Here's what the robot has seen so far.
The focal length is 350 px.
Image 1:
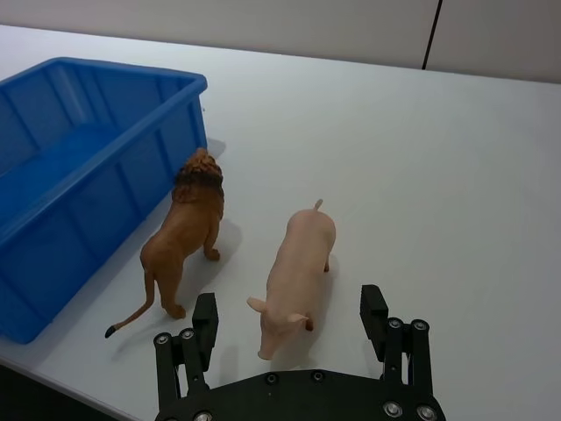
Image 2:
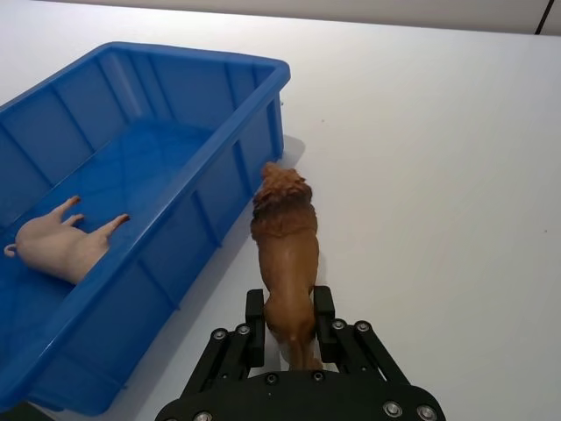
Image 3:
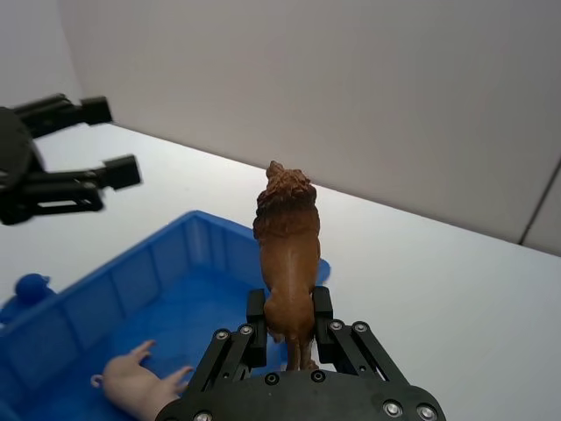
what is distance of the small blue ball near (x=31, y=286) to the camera About 333 millimetres
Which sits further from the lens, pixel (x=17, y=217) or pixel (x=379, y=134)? Pixel (x=379, y=134)
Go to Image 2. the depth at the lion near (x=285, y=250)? About 162 millimetres
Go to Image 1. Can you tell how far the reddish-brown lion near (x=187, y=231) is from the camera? About 200 millimetres
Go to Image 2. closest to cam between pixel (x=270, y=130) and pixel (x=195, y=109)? Pixel (x=270, y=130)
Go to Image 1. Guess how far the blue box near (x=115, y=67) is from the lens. About 323 millimetres
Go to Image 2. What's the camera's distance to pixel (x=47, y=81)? About 257 millimetres
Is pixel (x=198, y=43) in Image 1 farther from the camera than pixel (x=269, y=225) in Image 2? Yep
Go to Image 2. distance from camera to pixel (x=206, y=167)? About 178 millimetres
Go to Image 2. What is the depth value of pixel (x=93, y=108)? About 290 millimetres
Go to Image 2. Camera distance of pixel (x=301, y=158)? About 282 millimetres
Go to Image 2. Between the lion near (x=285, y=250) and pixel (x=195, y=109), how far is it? About 188 millimetres
